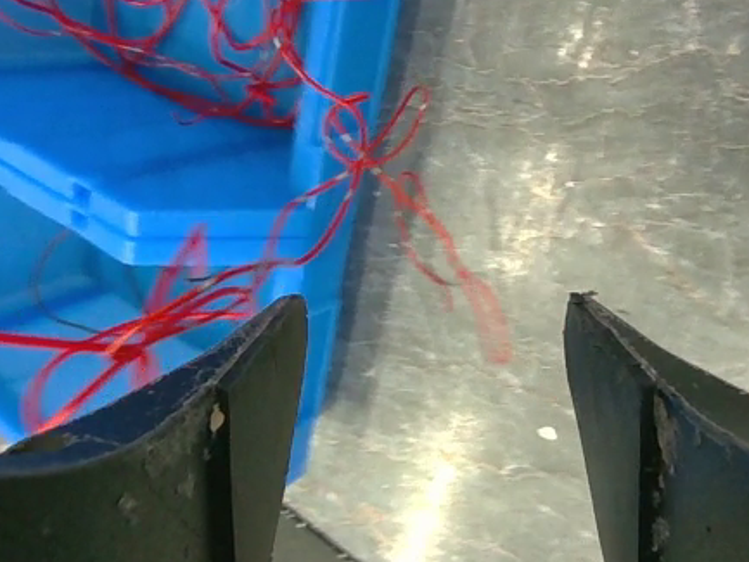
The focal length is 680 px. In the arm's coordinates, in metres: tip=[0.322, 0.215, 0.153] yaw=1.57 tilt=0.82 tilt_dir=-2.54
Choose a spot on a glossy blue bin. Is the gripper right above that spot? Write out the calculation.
Glossy blue bin: pixel (25, 142)
Where the gripper would land: (619, 206)
Offset right in the picture ~ -0.213 m
Offset up in the picture ~ 0.026 m
Picture right, in the arm's axes = (cos(yaw), sin(yaw)) = (cos(1.57), sin(1.57)) = (0.001, 1.000)
Picture up, in the arm's axes = (-sin(yaw), cos(yaw)) = (-1.000, 0.001)
Move = offset right * picture right + offset up * picture up = -0.213 * (0.001, 1.000) + 0.026 * (-1.000, 0.001) = (-0.026, -0.213) m
Goal = tip + move = (0.322, 0.215) + (-0.026, -0.213) = (0.296, 0.002) m
Distance to move = sqrt((-0.026)**2 + (-0.213)**2) = 0.215 m
Lined up (within 0.02 m)? 0.215 >= 0.02, so no
